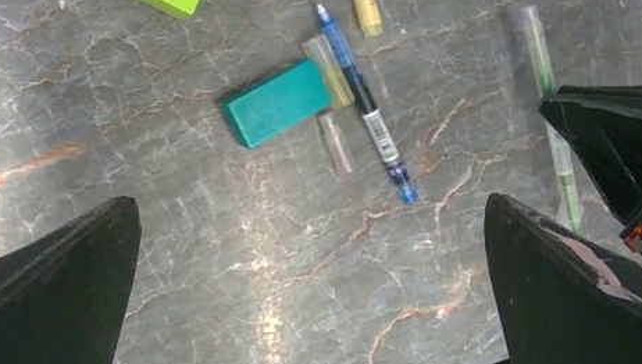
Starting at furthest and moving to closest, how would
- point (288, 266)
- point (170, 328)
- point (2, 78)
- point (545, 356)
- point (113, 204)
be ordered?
point (288, 266) > point (170, 328) > point (2, 78) > point (113, 204) > point (545, 356)

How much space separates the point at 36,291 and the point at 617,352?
3.45 inches

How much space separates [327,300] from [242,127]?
0.111 metres

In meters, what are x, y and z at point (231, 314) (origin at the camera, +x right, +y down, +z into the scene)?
(-0.046, 0.068, 0.315)

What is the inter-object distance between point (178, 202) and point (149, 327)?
0.206ft

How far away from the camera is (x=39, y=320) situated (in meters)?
0.099

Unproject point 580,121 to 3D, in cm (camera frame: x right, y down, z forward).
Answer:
(13.5, -3.2, 31.3)

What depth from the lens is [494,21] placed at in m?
0.350

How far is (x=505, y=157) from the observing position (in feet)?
1.212

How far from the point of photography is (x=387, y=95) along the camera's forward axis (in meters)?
0.329

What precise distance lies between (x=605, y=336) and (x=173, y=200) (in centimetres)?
23.4

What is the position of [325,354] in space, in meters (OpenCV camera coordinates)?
(0.002, 0.095, 0.342)

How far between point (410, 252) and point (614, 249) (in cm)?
16.7

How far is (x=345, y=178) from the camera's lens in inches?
12.90

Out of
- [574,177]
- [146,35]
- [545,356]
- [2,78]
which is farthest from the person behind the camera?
[574,177]

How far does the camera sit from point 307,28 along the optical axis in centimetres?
30.4

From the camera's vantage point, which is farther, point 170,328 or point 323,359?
point 323,359

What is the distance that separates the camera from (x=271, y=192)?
312mm

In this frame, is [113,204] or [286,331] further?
[286,331]

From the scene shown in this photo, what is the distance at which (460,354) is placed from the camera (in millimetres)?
381

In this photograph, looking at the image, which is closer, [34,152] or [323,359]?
[34,152]

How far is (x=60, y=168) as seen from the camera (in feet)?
0.882

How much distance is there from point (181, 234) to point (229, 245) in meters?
0.026
